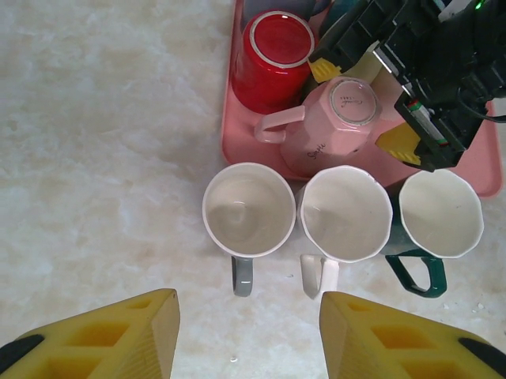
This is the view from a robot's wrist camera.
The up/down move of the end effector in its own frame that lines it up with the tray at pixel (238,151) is 5.0 cm down.
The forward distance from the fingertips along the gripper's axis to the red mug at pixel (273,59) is 27.4 cm.
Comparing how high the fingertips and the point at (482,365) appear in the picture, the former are higher.
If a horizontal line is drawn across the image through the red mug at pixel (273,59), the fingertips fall below it.
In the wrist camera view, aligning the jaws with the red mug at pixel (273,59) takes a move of 2.3 cm right and 5.5 cm up.
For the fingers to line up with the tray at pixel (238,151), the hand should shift 1.4 cm left.
